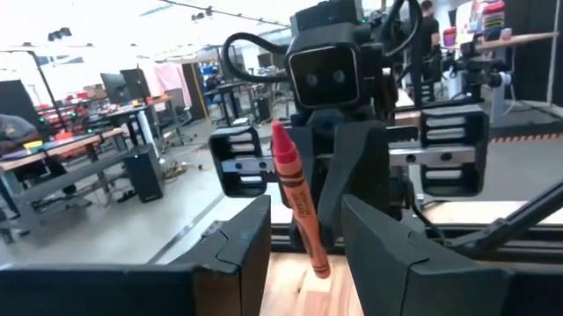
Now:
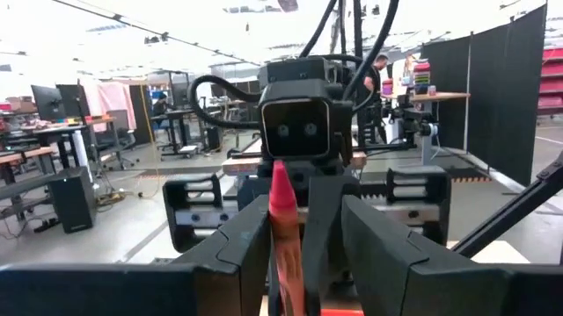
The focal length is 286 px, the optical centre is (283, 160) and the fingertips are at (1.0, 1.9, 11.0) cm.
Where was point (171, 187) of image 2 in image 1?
[215, 140]
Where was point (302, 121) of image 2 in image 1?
[329, 69]
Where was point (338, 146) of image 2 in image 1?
[369, 91]
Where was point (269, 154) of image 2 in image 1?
[301, 105]
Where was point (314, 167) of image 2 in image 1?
[343, 114]
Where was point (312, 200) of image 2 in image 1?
[338, 147]
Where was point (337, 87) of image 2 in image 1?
[364, 29]
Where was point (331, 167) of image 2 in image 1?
[360, 113]
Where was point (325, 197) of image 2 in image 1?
[350, 142]
